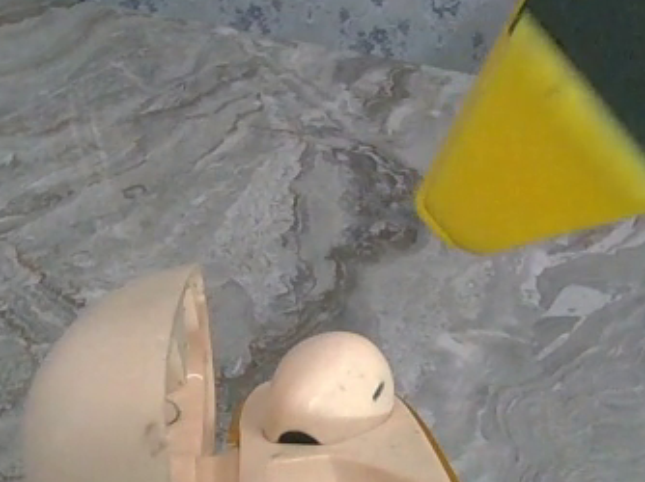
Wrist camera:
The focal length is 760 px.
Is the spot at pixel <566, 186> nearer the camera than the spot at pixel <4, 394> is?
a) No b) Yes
b
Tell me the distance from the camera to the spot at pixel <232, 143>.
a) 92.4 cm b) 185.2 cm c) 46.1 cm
c
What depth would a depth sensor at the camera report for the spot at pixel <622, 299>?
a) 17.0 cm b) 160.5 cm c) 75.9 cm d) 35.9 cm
d
